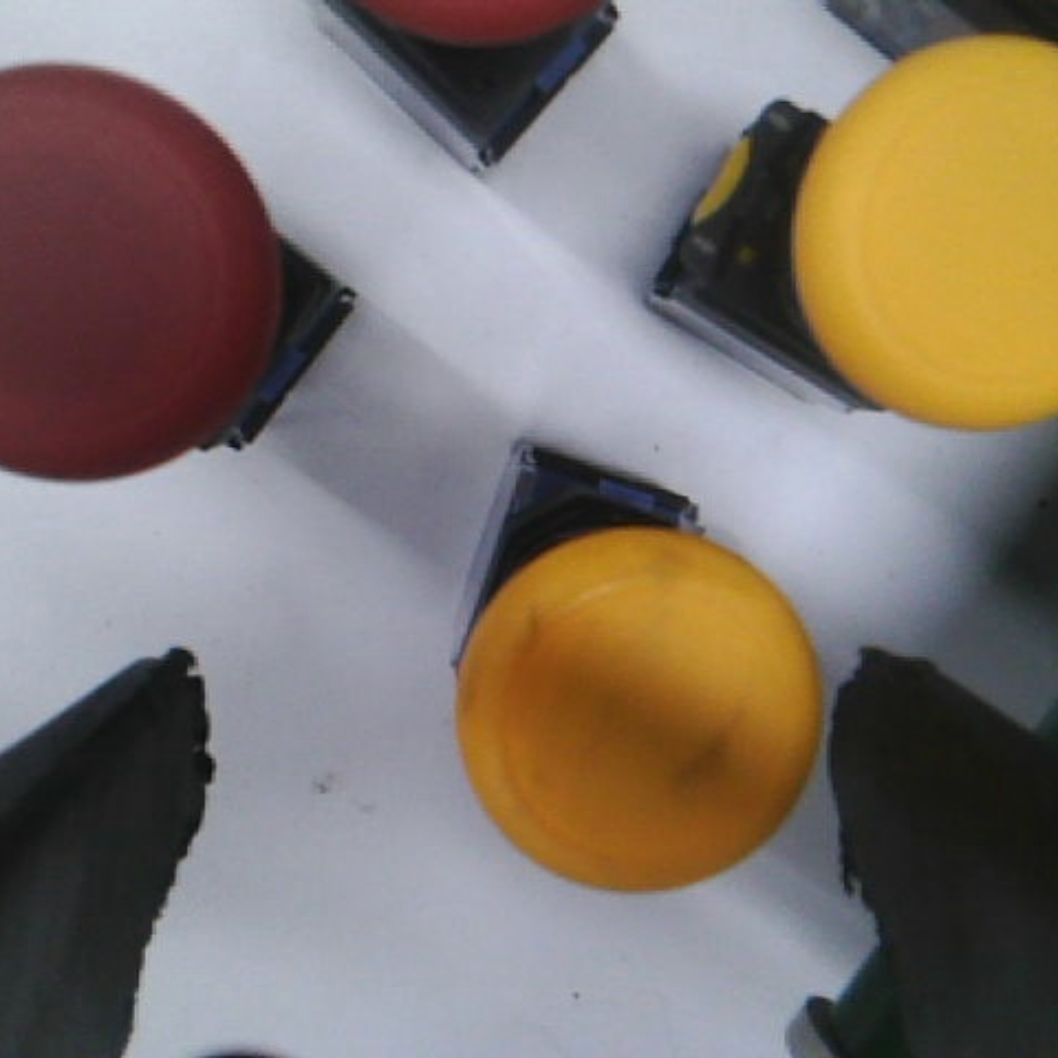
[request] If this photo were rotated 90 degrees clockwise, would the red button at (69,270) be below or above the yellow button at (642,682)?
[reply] above
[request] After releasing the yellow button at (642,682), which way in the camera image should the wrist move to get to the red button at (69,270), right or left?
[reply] left
